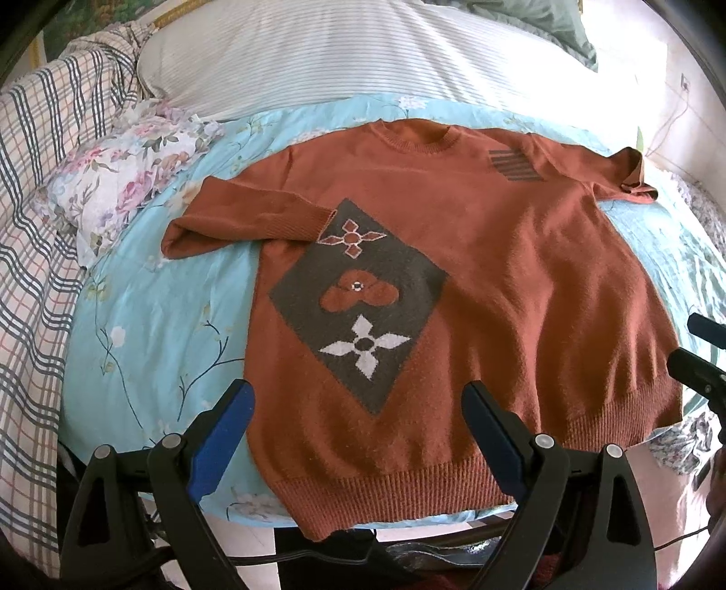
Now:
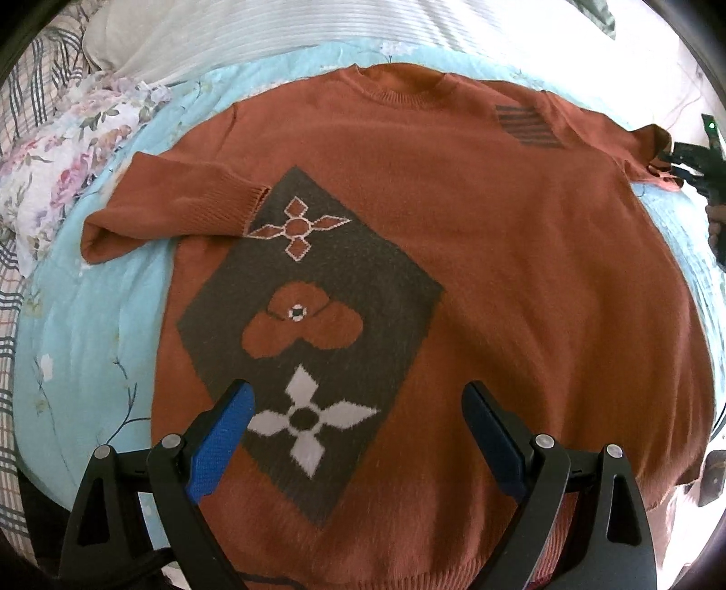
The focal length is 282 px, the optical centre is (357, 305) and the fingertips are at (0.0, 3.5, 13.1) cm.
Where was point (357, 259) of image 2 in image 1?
[393, 257]
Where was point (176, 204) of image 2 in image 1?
[260, 217]
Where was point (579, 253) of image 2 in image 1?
[547, 253]
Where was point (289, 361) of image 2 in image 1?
[353, 313]
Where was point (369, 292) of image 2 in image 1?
[402, 276]
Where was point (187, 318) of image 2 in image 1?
[277, 291]
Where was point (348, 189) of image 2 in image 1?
[384, 214]
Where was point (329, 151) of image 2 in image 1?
[369, 188]
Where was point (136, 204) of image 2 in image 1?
[217, 214]
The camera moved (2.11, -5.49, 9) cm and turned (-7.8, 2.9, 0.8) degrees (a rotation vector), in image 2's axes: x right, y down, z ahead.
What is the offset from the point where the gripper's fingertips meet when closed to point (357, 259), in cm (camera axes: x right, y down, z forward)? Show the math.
Match in image 1: (393, 257)
Lens distortion: small
Without the rotation = (393, 257) rotated by (7.8, -2.9, -0.8) degrees = (379, 216)
Shift in y = 216 - 259 = -43 px
Pixels from centre = 216 - 305 = -89 px
Depth = (focal length · move down - pixels from centre · move ahead) / shift = (282 · (-5.49) - (-89) · 9) / (-43) = (-1548.18 - (-801)) / (-43) = -747.18 / (-43) = 17.4 cm
Right of the camera = (x - centre x) · depth / focal length = (357 - 357) · 17.4 / 282 = 0.0 cm
Down from the camera = (y - centre y) · depth / focal length = (259 - 305) · 17.4 / 282 = -2.8 cm
From the fingertips = (right, down, depth) - fingertips = (0.0, -2.8, 17.4) - (0.0, 3.5, 13.1) = (0.0, -6.3, 4.3) cm
If I closed now, would that point be between the fingertips? no
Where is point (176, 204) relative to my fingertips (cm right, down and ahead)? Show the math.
Match in image 1: (260, 217)
Lens distortion: too large to triangulate
Depth ≈ 17.9 cm
Right of the camera ≈ -14.3 cm
Down from the camera ≈ -8.0 cm
From the fingertips = (right, down, depth) - fingertips = (-14.3, -8.0, 17.9) - (0.0, 3.5, 13.1) = (-14.3, -11.5, 4.8) cm
If I closed now, would that point be between the fingertips? no
